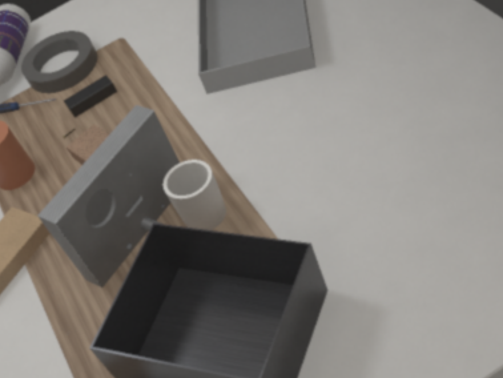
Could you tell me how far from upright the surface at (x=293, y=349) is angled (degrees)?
Approx. 0°.

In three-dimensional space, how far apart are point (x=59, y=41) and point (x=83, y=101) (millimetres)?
Approx. 162mm.

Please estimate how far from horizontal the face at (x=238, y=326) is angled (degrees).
Approx. 0°.

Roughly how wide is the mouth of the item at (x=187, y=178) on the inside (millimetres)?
Approx. 50mm.

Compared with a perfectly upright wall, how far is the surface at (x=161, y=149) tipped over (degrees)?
Approx. 0°.

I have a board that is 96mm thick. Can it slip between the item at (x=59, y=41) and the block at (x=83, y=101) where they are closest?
No.

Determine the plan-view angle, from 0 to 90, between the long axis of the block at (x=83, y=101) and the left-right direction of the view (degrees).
Approx. 32°.

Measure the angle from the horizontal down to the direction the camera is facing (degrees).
Approx. 46°.

